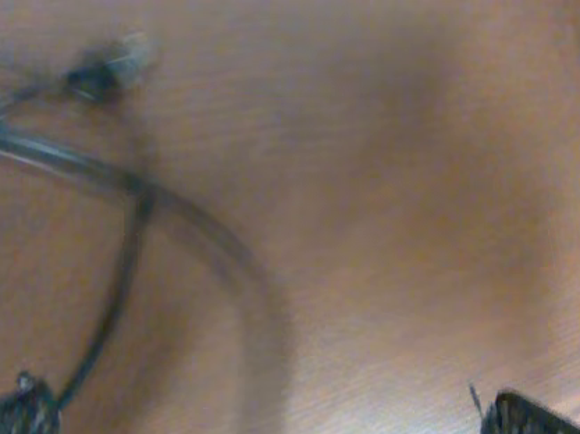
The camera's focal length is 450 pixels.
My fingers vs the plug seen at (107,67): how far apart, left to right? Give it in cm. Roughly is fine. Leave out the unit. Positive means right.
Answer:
-7
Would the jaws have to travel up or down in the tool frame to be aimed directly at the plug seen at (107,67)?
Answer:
up
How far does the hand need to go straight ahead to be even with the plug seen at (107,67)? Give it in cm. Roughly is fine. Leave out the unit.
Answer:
13
